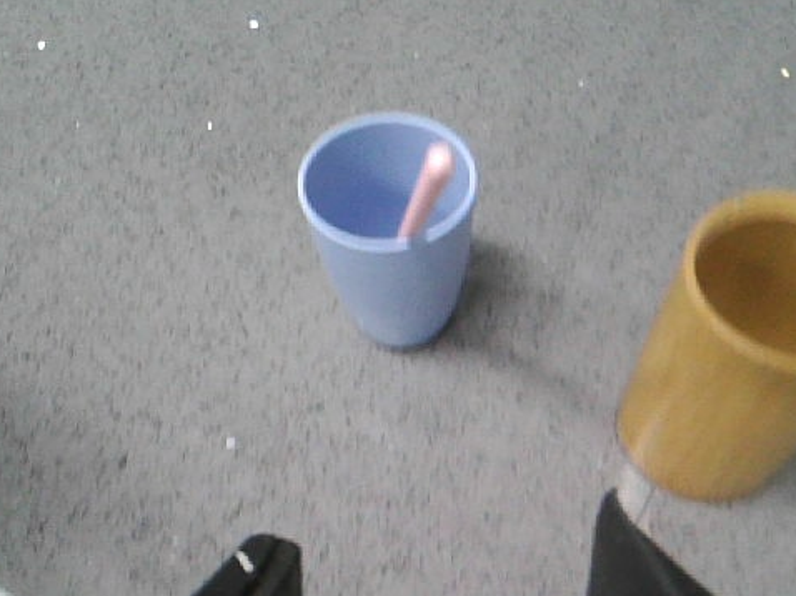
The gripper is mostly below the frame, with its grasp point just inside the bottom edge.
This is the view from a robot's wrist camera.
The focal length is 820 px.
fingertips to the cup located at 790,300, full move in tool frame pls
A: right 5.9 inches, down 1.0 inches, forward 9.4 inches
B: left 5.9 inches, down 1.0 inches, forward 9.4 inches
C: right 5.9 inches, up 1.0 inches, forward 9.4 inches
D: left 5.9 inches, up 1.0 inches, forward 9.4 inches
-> A
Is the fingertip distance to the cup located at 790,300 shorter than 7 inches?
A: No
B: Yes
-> A
